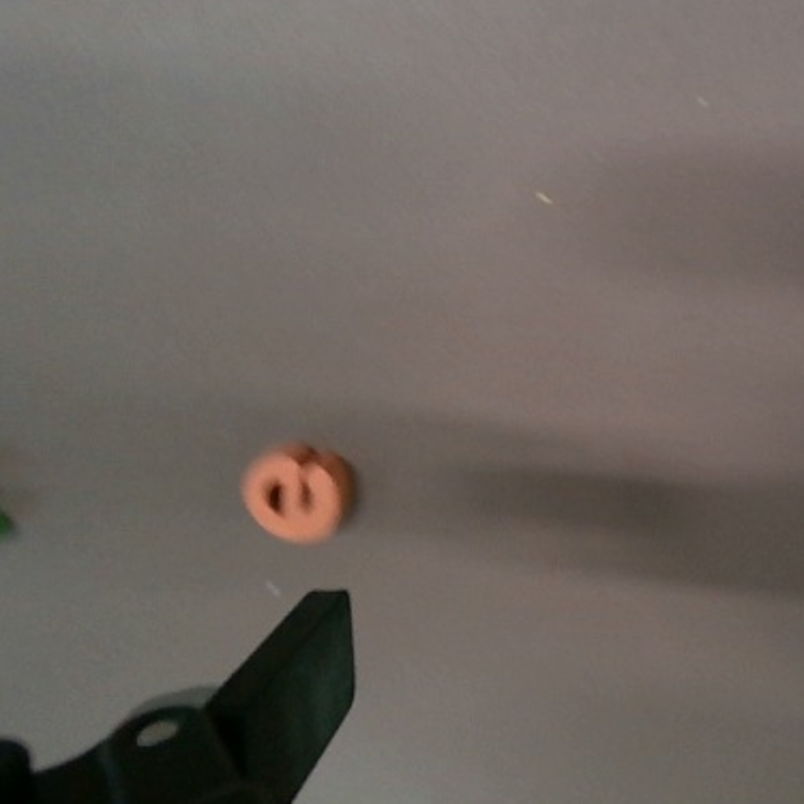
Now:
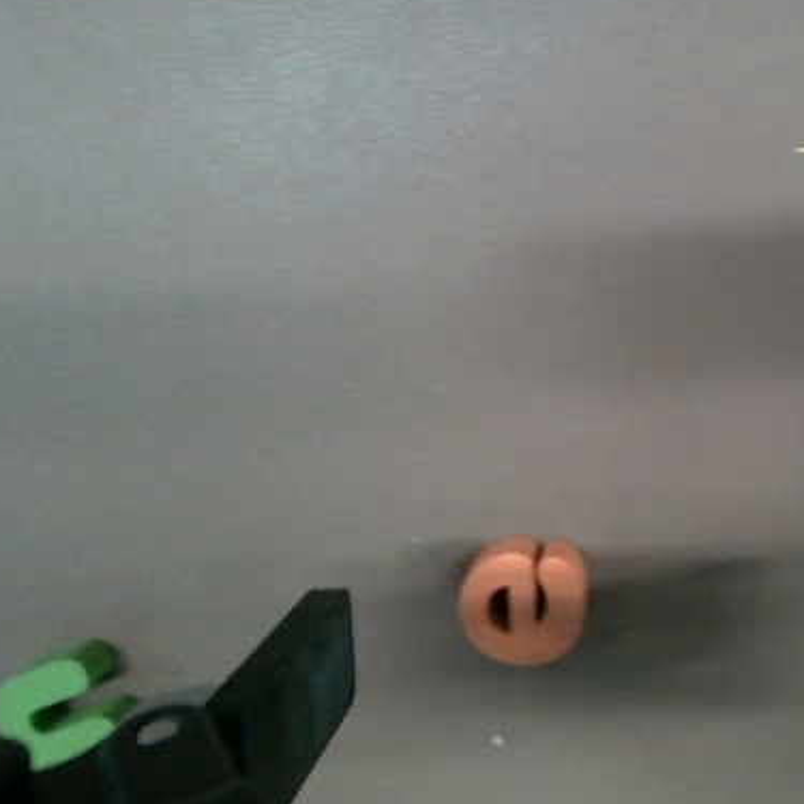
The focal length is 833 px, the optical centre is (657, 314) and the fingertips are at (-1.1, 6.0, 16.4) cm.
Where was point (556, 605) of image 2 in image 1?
[319, 502]
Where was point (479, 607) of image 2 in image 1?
[258, 488]
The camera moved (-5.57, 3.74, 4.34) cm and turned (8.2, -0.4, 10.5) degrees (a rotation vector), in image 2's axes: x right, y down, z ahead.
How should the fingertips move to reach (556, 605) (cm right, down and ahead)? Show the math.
In image 1: (319, 502)
Lens distortion: small
Corrected for the turn = (319, 502) rotated by (-8.2, 0.4, -10.5) degrees = (362, 693)
Disparity in x = 362 − 556 = -194 px
Pixels from centre = 362 − 657 = -295 px
Depth = (focal length × move right − pixels from centre × move ahead) / disparity = (833 × (-5.57) − (-295) × 4.34) / (-194) = (-4639.81 − (-1280.3)) / (-194) = -3359.51 / (-194) = 17.3 cm
Right of the camera = (x − centre x) × depth / focal length = (556 − 657) × 17.3 / 833 = -2.1 cm
Down from the camera = (y − centre y) × depth / focal length = (605 − 314) × 17.3 / 833 = 6.0 cm
Offset = (right, down, depth) − fingertips = (-2.1, 6.0, 17.3) − (-1.1, 6.0, 16.4) = (-1.0, 0.0, 0.9) cm
Would the fingertips close on that exact spot? maybe
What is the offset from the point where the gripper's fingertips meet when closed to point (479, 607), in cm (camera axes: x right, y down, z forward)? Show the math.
In image 1: (258, 488)
Lens distortion: small
Corrected for the turn = (258, 488) rotated by (-8.2, 0.4, -10.5) degrees = (297, 690)
Disparity in x = 297 − 479 = -182 px
Pixels from centre = 297 − 657 = -360 px
Depth = (focal length × move right − pixels from centre × move ahead) / disparity = (833 × (-5.57) − (-360) × 4.34) / (-182) = (-4639.81 − (-1562.4)) / (-182) = -3077.41 / (-182) = 16.9 cm
Right of the camera = (x − centre x) × depth / focal length = (479 − 657) × 16.9 / 833 = -3.6 cm
Down from the camera = (y − centre y) × depth / focal length = (607 − 314) × 16.9 / 833 = 5.9 cm
Offset = (right, down, depth) − fingertips = (-3.6, 5.9, 16.9) − (-1.1, 6.0, 16.4) = (-2.5, -0.1, 0.5) cm
Would the fingertips close on that exact spot? maybe
